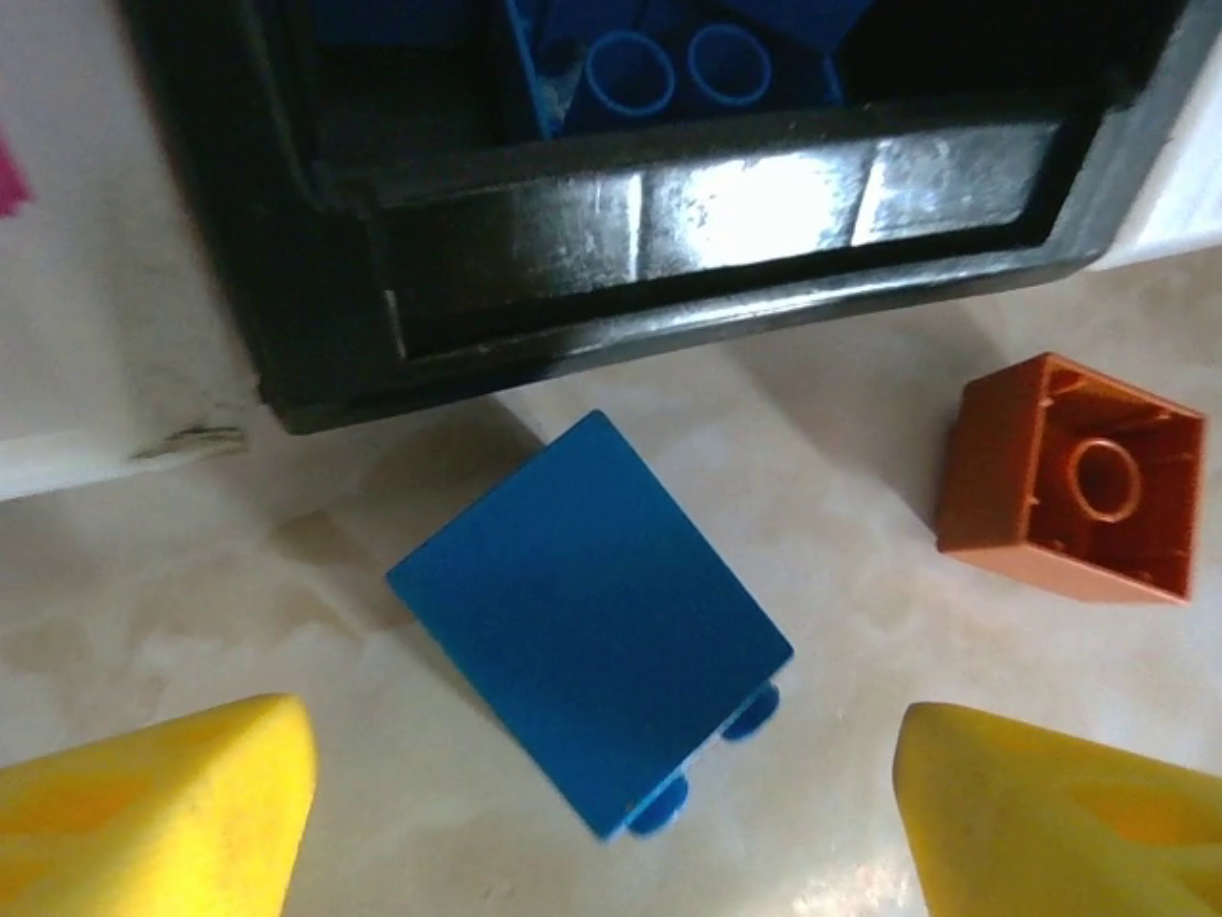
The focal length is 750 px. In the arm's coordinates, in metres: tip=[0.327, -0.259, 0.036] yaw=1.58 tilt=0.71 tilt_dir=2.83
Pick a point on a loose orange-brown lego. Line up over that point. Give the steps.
Loose orange-brown lego: pixel (1072, 480)
Spot straight below the gripper: (604, 739)
Offset right in the picture ≈ 0.073 m
Offset up in the picture ≈ 0.035 m
Picture right, in the arm's axes = (cos(yaw), sin(yaw)) = (cos(1.58), sin(1.58)) = (-0.009, 1.000)
Picture up, in the arm's axes = (-sin(yaw), cos(yaw)) = (-1.000, -0.009)
Move = offset right · picture right + offset up · picture up = 0.073 · (-0.009, 1.000) + 0.035 · (-1.000, -0.009) = (-0.036, 0.073) m
Target = tip + move = (0.327, -0.259) + (-0.036, 0.073) = (0.291, -0.186) m
Length of the move = √((-0.036)² + 0.073²) = 0.081 m
Lined up before the move (within 0.02 m)? 0.081 ≥ 0.02, so no
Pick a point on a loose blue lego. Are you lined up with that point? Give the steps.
Loose blue lego: pixel (590, 619)
Spot straight below the gripper: (604, 739)
Offset right in the picture ≈ -0.005 m
Offset up in the picture ≈ 0.014 m
Picture right, in the arm's axes = (cos(yaw), sin(yaw)) = (cos(1.58), sin(1.58)) = (-0.009, 1.000)
Picture up, in the arm's axes = (-sin(yaw), cos(yaw)) = (-1.000, -0.009)
Move = offset right · picture right + offset up · picture up = -0.005 · (-0.009, 1.000) + 0.014 · (-1.000, -0.009) = (-0.014, -0.005) m
Target = tip + move = (0.327, -0.259) + (-0.014, -0.005) = (0.313, -0.264) m
Length of the move = √((-0.014)² + (-0.005)²) = 0.015 m
Lined up (within 0.02 m)? 0.015 < 0.02, so yes
